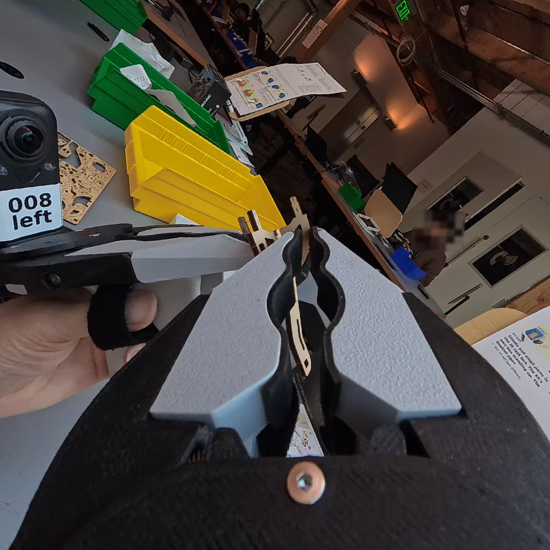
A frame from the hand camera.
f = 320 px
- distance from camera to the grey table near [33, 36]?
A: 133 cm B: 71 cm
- B
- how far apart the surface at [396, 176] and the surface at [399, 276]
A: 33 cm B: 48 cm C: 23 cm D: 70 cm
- D
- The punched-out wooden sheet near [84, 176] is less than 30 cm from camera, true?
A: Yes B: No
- B
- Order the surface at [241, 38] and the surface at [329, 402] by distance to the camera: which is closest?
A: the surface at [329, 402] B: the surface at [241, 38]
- A
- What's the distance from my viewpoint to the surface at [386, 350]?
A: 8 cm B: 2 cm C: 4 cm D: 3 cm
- A
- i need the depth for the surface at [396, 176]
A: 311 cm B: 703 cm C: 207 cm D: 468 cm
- C
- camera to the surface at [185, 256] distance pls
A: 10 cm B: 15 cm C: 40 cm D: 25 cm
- B
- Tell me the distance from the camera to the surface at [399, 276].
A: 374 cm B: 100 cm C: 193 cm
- C
